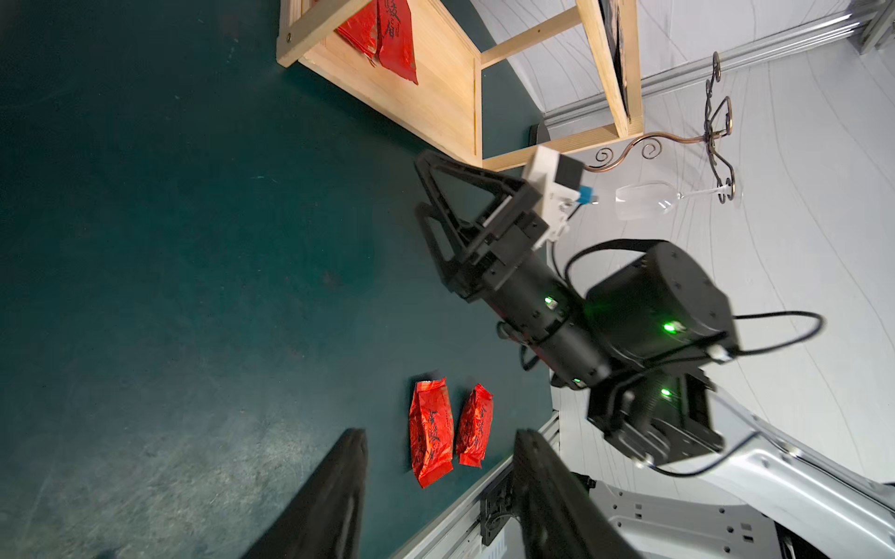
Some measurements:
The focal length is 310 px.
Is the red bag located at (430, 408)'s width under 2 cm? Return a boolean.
false

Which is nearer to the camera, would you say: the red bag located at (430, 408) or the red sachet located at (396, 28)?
red sachet

